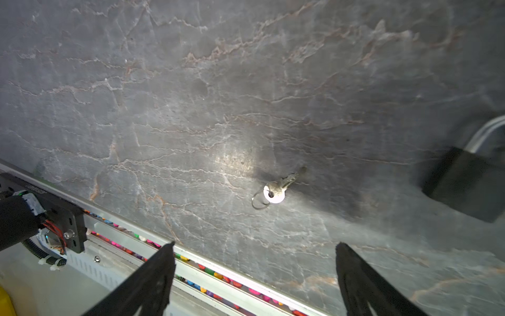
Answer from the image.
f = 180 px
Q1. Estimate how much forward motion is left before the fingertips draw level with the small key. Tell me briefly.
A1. About 5.1 cm.

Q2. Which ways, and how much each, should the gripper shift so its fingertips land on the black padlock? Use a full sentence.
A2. The black padlock is 11.0 cm right, 3.3 cm up and 1.2 cm forward.

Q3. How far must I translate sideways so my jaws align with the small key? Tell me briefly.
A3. 1.7 cm right.

